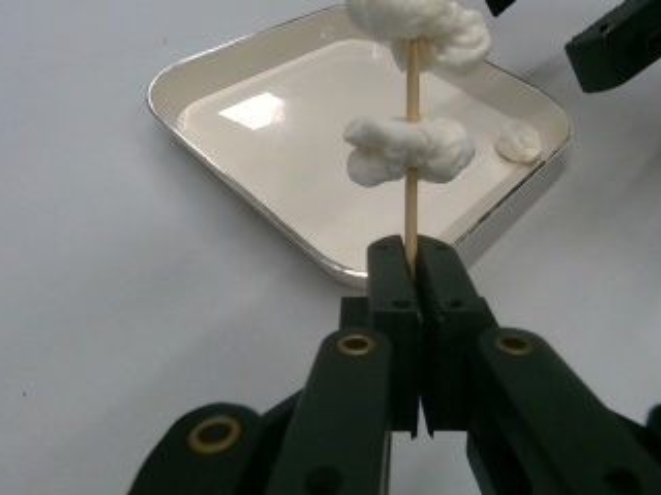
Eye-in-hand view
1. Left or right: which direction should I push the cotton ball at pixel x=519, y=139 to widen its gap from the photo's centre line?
right
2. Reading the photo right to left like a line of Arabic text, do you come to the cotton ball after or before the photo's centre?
before
